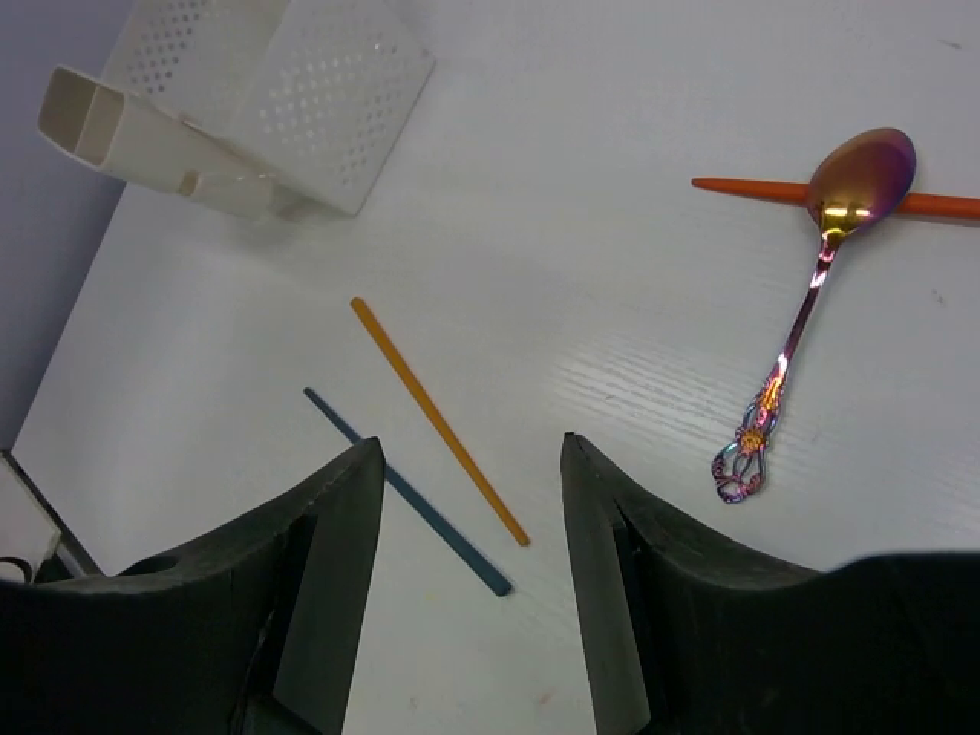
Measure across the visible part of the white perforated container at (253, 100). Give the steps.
True size ≈ 23.9 cm
Edges: (40, 110), (411, 110)
Apparent size = 411 − 40 = 371 px
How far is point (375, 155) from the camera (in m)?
0.391
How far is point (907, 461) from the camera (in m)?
0.213
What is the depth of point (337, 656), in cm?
10.3
